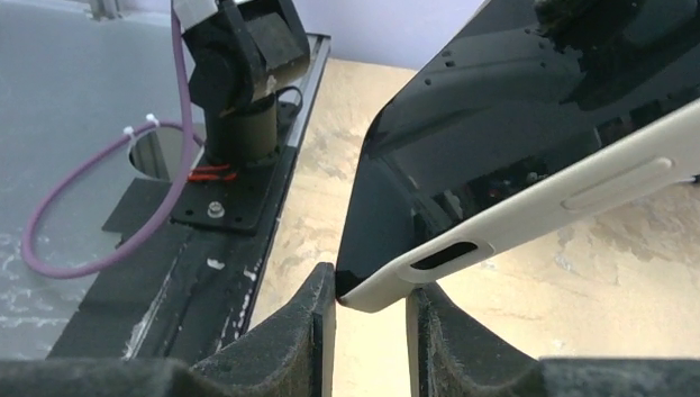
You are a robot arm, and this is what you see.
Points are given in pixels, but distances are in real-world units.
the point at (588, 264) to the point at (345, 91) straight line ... 13.3 inches
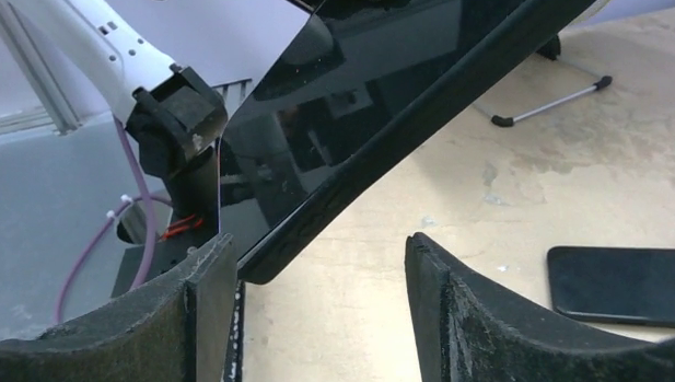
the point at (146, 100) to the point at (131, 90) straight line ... 0.6 inches
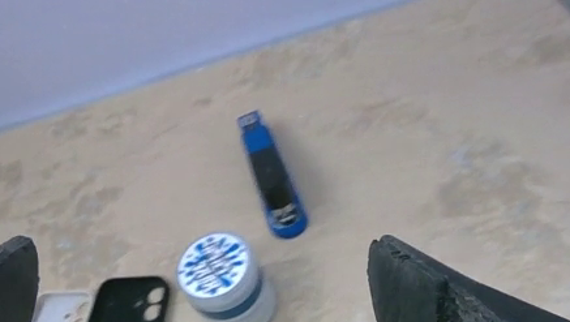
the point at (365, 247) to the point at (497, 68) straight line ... 9.3 inches
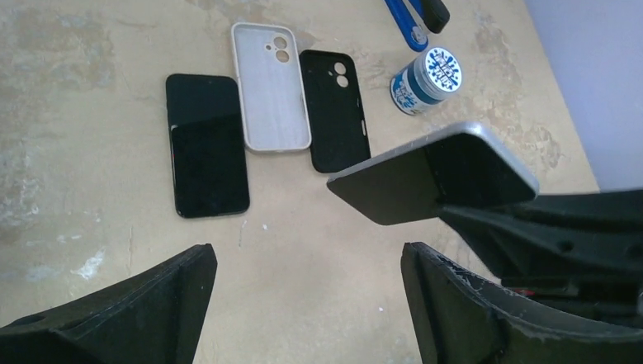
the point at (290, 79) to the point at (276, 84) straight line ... 0.8 inches
